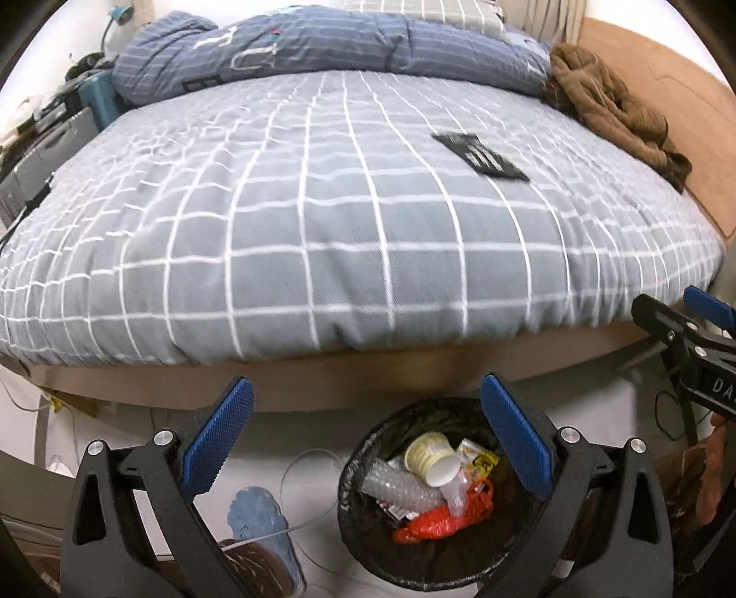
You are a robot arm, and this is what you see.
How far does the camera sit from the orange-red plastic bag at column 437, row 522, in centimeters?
35.0
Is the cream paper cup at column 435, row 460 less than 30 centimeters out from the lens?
nope
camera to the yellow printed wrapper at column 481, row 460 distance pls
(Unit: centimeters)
39.7
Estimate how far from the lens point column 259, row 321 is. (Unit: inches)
6.2
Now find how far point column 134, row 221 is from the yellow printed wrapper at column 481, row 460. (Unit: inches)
22.1
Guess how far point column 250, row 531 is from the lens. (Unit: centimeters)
38.4
